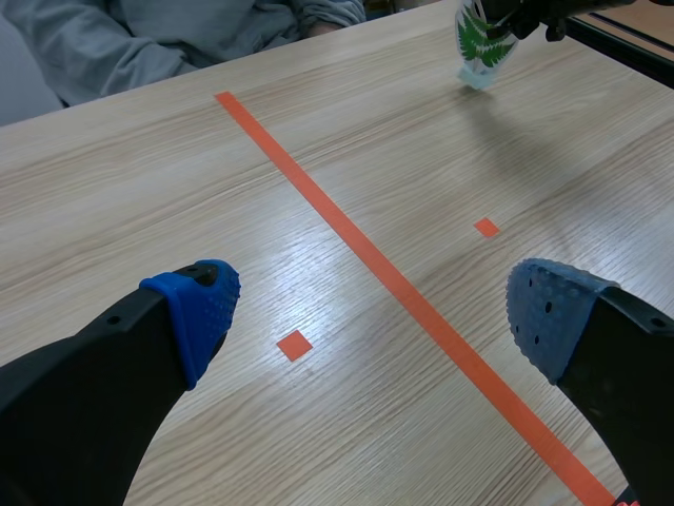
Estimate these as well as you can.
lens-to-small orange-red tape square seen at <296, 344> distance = 12.4 in
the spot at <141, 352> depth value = 3.2 in
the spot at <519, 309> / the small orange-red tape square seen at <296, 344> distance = 8.8 in
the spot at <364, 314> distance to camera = 13.0 in
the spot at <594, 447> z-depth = 11.0 in
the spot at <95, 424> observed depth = 2.8 in
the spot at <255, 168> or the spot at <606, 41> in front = the spot at <255, 168>
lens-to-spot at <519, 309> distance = 4.5 in
